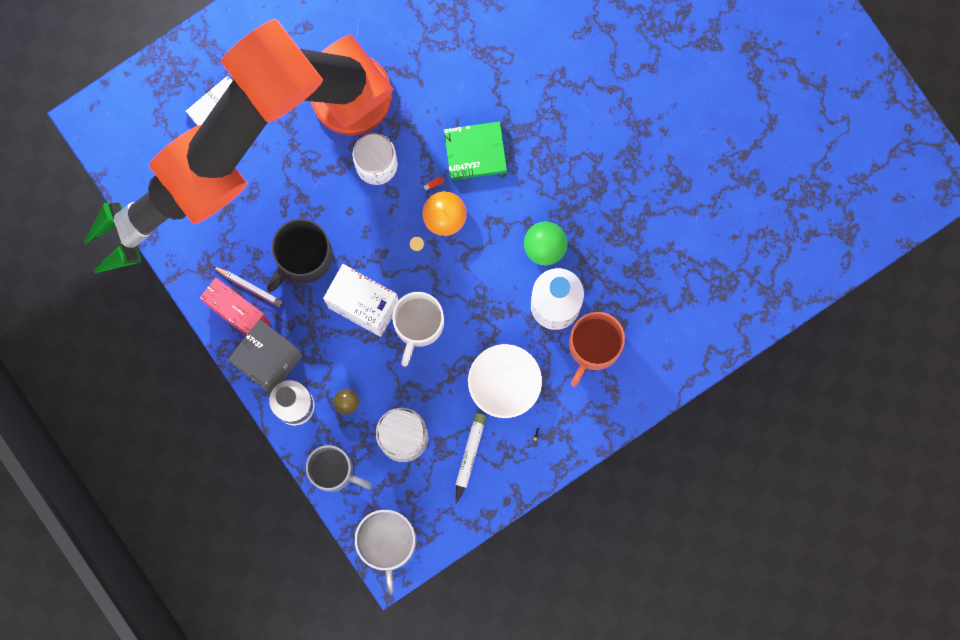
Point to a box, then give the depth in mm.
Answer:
(475, 150), 5040 mm

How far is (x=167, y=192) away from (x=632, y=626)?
1.43 m

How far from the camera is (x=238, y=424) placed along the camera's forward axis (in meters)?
5.66

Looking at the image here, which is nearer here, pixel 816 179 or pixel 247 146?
pixel 247 146

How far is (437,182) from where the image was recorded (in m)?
5.06

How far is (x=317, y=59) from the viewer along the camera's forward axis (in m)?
4.59

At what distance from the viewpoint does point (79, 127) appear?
507.2 cm

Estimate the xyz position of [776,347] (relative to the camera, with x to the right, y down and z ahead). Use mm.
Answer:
(510, 47, 5665)

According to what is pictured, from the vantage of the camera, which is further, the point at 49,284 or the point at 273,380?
the point at 49,284

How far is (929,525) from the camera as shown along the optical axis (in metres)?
5.64

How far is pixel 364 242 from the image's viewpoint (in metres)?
5.06

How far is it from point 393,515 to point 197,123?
671 millimetres

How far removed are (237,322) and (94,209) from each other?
88.9cm

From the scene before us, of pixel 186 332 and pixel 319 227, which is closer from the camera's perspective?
pixel 319 227

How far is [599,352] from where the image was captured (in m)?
5.04

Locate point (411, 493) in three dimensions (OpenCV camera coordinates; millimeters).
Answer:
(-105, 265, 5025)

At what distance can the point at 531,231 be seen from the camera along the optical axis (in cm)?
500.5

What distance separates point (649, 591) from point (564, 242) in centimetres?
87.0
